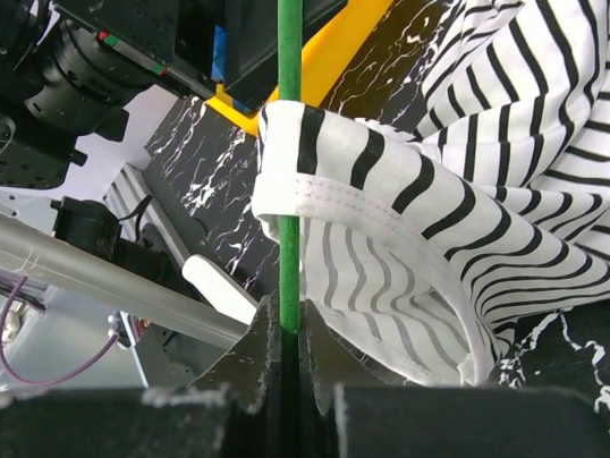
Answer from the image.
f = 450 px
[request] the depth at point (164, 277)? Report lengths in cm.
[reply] About 53.8 cm from the camera.
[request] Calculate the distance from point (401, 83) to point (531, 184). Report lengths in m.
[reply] Roughly 0.199 m in a straight line.
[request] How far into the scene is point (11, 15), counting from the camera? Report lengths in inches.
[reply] Estimated at 8.9 in.
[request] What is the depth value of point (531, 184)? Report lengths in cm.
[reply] I'd say 27.5 cm.
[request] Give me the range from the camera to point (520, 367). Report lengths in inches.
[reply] 10.6 in from the camera.
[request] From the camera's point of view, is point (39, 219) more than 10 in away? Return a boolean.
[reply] True
